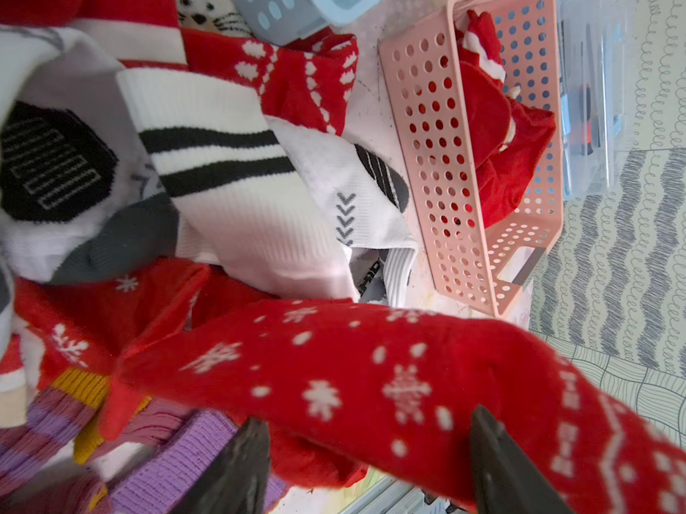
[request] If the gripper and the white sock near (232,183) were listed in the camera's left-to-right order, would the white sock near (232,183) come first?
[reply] Yes
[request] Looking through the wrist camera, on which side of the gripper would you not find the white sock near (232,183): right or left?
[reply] Right
